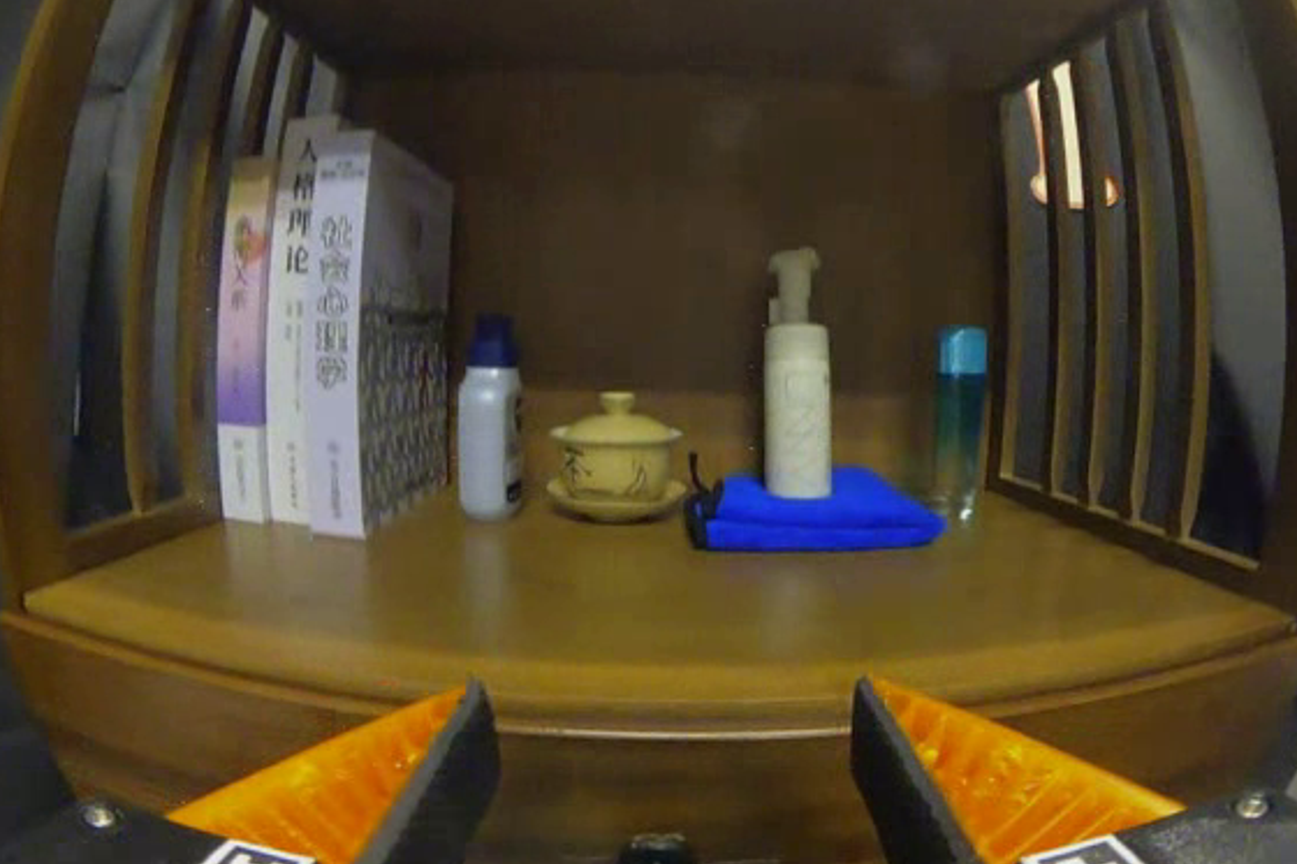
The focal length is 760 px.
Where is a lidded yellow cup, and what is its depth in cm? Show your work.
Location: (619, 455)
Edge pixels: (554, 456), (686, 456)
Apparent size = 686 − 554 = 132 px
Actual size ≈ 7.9 cm
Distance = focal length × actual size / apparent size = 760 × 7.9 / 132 = 45.5 cm
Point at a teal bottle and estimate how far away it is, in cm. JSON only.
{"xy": [960, 418], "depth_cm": 47.4}
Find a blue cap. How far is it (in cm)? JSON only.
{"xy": [494, 343], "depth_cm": 43.6}
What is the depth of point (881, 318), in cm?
56.5
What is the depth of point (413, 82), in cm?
53.8
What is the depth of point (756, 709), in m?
0.218
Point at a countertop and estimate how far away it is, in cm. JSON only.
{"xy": [651, 619], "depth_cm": 29.7}
